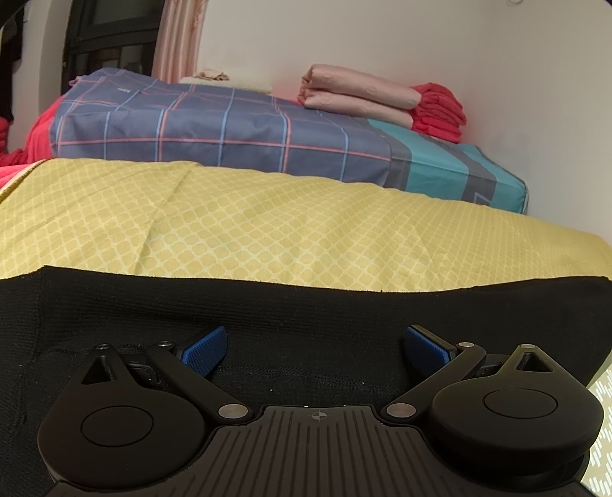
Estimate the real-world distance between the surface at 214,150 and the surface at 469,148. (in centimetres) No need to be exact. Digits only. 118
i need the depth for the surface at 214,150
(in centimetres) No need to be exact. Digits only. 63
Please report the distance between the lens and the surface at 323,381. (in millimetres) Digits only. 125
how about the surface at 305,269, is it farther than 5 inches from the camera Yes
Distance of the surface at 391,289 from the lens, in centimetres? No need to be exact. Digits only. 21
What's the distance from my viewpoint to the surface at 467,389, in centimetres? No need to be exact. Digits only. 6
